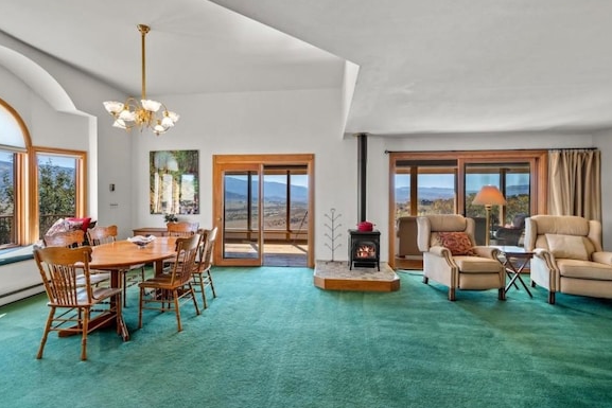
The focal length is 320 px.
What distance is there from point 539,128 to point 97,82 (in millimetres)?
7199

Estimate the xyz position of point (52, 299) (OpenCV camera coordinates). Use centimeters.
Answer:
(-217, 81, 265)

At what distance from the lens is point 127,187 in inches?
236

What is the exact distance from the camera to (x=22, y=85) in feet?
13.9

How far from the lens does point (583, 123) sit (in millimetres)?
4817

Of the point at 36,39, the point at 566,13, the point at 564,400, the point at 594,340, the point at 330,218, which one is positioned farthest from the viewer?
the point at 330,218

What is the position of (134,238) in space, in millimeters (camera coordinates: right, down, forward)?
(-2058, 416, 3732)

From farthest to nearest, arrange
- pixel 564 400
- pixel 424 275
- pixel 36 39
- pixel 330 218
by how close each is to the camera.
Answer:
1. pixel 330 218
2. pixel 424 275
3. pixel 36 39
4. pixel 564 400

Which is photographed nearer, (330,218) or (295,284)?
(295,284)

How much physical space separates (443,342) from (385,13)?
2779 millimetres

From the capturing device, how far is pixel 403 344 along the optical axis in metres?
2.95

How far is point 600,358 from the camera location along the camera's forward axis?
9.15 feet

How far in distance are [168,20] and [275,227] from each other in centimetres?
606

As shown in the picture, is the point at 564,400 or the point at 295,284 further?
the point at 295,284

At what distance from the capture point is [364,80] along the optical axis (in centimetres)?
290

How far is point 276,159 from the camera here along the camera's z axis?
5.88 metres

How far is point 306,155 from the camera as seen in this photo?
5.86 m

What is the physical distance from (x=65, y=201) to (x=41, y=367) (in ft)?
10.8

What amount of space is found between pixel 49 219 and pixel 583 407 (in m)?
6.31

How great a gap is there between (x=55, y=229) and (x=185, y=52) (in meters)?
2.94

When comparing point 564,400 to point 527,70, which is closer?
point 564,400

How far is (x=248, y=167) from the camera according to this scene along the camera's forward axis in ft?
19.5

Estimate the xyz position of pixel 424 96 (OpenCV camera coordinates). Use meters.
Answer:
(1.28, -1.16, 3.46)
